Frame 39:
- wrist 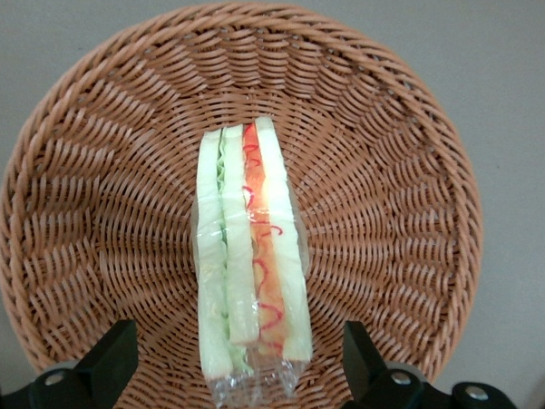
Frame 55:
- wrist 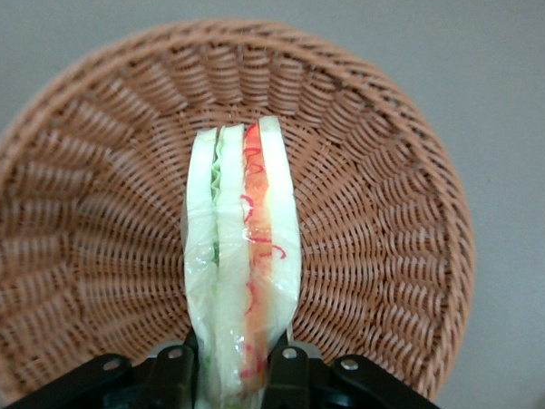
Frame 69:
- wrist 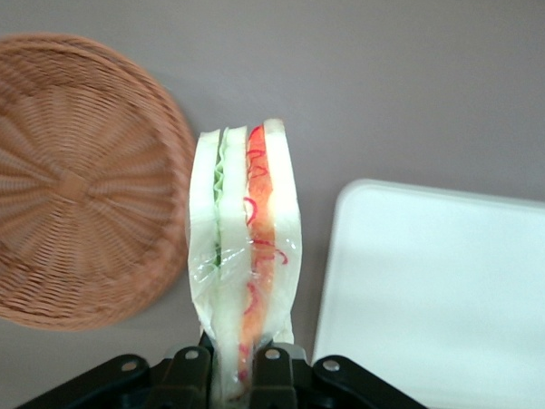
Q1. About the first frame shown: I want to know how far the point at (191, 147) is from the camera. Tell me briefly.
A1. 24.7 centimeters, roughly.

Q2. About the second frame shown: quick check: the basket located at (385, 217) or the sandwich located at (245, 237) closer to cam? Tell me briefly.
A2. the sandwich

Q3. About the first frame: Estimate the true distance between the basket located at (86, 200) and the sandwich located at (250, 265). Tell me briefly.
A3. ~15.3 centimeters

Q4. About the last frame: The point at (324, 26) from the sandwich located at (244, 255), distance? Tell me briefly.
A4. Around 34.2 centimeters.

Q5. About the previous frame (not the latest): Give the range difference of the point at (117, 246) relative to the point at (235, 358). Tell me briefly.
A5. Around 11.2 centimeters, I think.

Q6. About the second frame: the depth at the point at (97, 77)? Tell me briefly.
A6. Around 19.0 centimeters.

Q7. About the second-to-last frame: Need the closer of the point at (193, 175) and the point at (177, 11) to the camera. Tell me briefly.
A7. The point at (193, 175) is the nearer one.

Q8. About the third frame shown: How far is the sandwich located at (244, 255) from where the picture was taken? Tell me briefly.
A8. The depth is 14.1 centimeters.

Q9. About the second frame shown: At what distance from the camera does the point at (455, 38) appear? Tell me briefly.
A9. Maybe 26.2 centimeters.

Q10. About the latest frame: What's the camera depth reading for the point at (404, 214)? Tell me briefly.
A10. It's about 41.4 centimeters away.

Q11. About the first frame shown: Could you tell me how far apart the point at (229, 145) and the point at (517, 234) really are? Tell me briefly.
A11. Approximately 25.1 centimeters.

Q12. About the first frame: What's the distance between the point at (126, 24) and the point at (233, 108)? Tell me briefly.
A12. approx 9.6 centimeters

